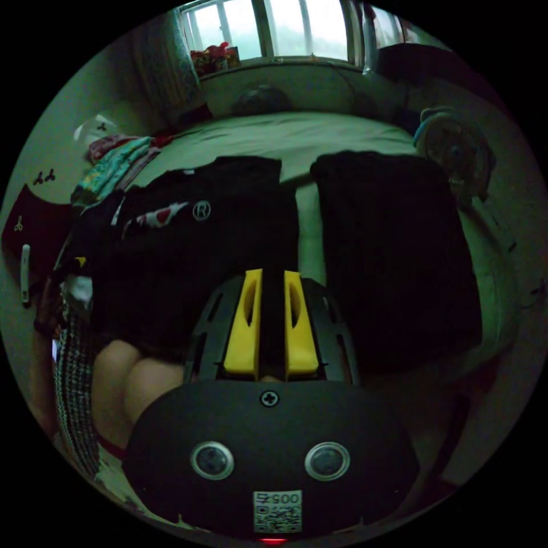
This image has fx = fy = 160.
Question: Is it the spot at column 359, row 190 or the spot at column 318, row 359 that's farther from the camera?
Answer: spot at column 359, row 190

Question: What's the camera depth reading for the spot at column 157, row 197 in metres? No need to be exact. Number only.
Answer: 0.39

Question: What distance is the spot at column 218, row 169 from the camera at in metres? No need to be exact. Number only.
Answer: 0.41

Question: Tell me: the spot at column 344, row 170 or the spot at column 378, row 286, which is nearer the camera?
Answer: spot at column 378, row 286

